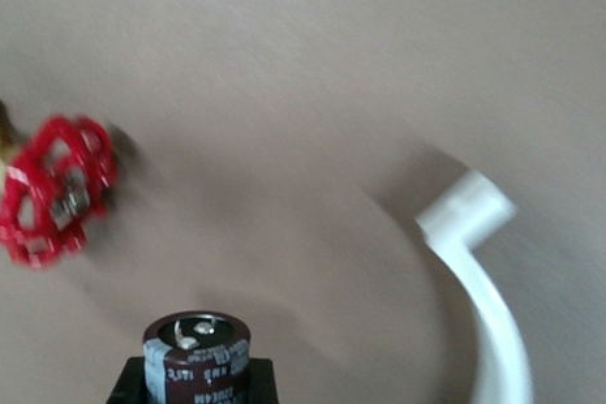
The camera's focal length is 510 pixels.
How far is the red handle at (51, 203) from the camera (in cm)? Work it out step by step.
Real size ≈ 4.9 cm
Edges: (32, 265), (79, 117)
Size in pixels = √((79 − 32)² + (265 − 117)²) = 155 px
Distance = focal length × real size / size in pixels = 510 × 4.9 / 155 = 16.1 cm
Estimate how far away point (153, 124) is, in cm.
18.1
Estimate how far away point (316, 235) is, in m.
0.181
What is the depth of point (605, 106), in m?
0.157
